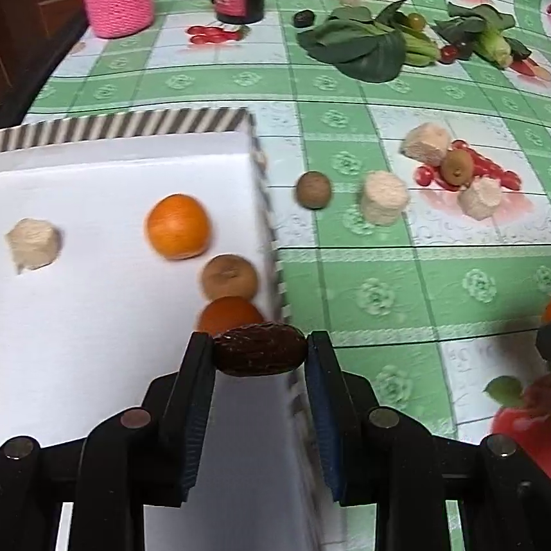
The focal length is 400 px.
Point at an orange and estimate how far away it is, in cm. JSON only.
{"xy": [179, 221], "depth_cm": 19.1}
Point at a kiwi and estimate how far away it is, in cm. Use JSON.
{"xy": [229, 273], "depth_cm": 17.9}
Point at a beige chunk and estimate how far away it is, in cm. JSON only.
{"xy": [33, 241], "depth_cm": 19.2}
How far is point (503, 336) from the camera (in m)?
0.186
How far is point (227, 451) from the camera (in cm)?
15.4
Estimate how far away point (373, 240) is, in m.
0.224
